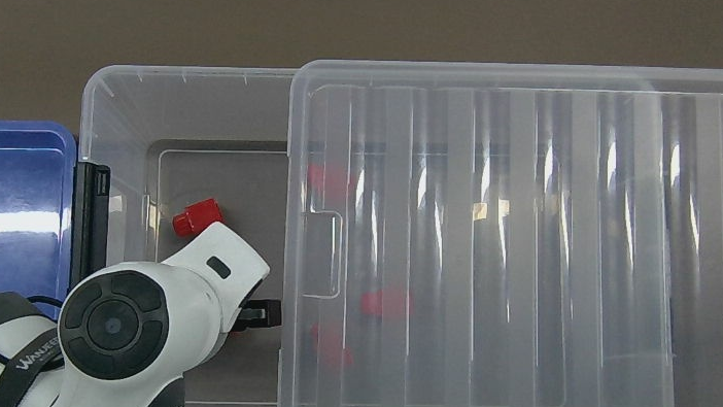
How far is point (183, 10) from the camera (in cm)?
89.1
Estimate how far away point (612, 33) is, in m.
0.888
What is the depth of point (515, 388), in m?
0.668
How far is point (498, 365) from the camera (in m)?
0.664
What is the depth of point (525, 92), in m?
0.700
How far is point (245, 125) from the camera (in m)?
0.880
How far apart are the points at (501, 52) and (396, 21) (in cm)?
13.8
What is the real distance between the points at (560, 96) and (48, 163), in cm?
59.5
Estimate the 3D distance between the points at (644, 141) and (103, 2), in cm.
65.6
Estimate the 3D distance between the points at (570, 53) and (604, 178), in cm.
27.3
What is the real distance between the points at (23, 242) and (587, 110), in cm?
65.0
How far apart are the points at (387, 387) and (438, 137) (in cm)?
25.0
